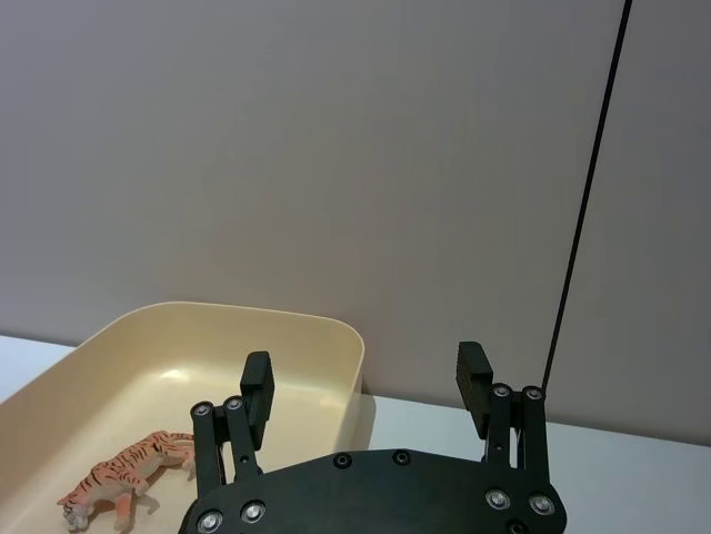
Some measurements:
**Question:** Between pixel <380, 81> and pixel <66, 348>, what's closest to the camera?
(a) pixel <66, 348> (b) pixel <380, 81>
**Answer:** b

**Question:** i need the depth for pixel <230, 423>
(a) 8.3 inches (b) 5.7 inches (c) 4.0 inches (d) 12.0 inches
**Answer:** b

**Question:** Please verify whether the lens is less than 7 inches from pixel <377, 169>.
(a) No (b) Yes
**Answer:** a

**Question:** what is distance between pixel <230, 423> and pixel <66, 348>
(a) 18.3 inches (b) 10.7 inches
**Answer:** a

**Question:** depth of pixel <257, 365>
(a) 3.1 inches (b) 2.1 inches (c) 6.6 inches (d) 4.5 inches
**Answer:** c

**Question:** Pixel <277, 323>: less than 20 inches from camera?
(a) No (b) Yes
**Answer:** b

